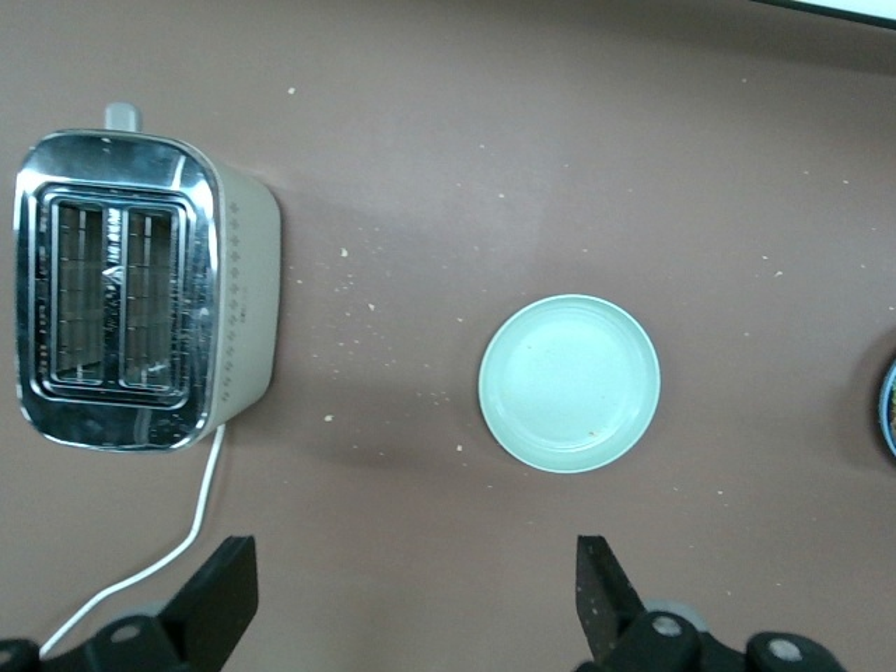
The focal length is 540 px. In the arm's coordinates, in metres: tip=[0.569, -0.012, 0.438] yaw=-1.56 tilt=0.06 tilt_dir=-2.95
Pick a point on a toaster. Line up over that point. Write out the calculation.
Toaster: at (147, 244)
Where the gripper would land: (439, 341)
Offset right in the picture ≈ -0.229 m
Offset up in the picture ≈ 0.106 m
Picture right, in the arm's axes = (cos(yaw), sin(yaw)) = (cos(-1.56), sin(-1.56)) = (0.011, -1.000)
Picture up, in the arm's axes = (-sin(yaw), cos(yaw)) = (1.000, 0.011)
Move = offset right × picture right + offset up × picture up = -0.229 × (0.011, -1.000) + 0.106 × (1.000, 0.011) = (0.103, 0.230) m
New position = tip + move = (0.569, -0.012) + (0.103, 0.230) = (0.672, 0.218) m
Length of the move = √(0.103² + 0.230²) = 0.252 m
Lined up already (within 0.02 m)? 0.252 ≥ 0.02, so no
